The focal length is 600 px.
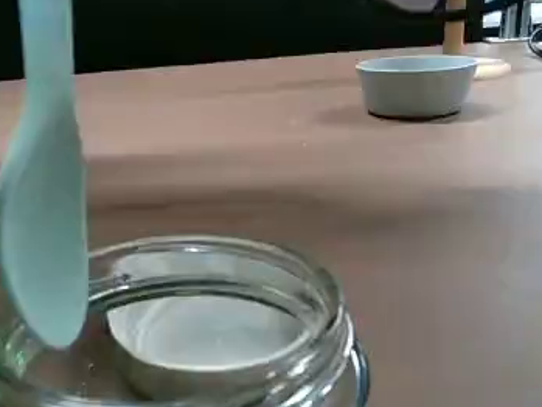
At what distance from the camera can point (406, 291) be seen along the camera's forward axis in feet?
0.89

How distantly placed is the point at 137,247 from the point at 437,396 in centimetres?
11.2

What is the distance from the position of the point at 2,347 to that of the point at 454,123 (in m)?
0.52

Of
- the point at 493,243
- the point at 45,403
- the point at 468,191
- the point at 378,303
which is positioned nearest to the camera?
the point at 45,403

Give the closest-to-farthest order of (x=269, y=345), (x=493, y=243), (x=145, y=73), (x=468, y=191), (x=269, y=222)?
(x=269, y=345) → (x=493, y=243) → (x=269, y=222) → (x=468, y=191) → (x=145, y=73)

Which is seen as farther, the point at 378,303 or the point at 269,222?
the point at 269,222

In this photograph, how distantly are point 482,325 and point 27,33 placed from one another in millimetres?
199

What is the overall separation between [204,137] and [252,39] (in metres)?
0.62

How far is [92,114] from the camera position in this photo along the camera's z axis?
0.77 metres

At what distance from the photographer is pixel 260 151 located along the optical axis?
0.53m

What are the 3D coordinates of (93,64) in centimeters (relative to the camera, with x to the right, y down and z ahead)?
(-34.4, -26.7, 117.1)

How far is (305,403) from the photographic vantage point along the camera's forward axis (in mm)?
117

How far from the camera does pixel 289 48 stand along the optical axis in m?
1.18

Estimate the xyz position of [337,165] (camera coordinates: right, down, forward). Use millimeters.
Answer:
(50, -28, 474)

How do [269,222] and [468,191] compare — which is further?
[468,191]

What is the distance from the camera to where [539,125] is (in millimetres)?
557

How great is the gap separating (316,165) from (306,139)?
9.1 centimetres

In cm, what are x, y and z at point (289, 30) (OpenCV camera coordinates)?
(3.2, -32.0, 116.4)

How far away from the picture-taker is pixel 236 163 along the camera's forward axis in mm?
497

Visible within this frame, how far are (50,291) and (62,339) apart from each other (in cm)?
1.2

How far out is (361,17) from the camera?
116.4cm

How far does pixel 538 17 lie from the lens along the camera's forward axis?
1168 millimetres
